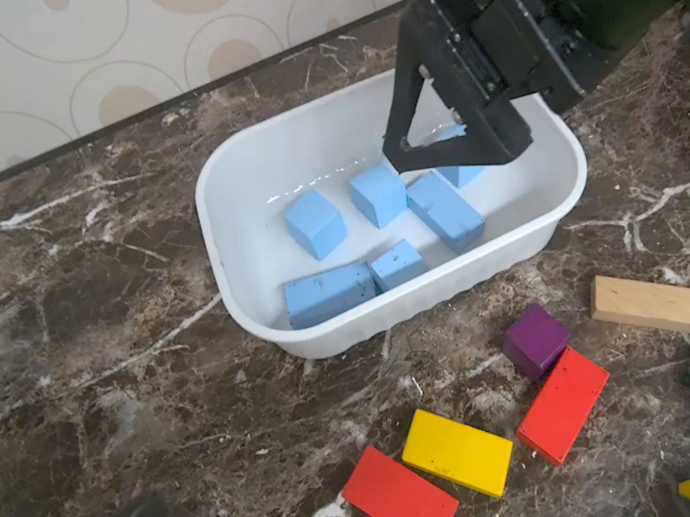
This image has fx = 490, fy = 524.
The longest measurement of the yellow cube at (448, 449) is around 59 mm.
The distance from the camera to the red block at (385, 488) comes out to 275 mm.
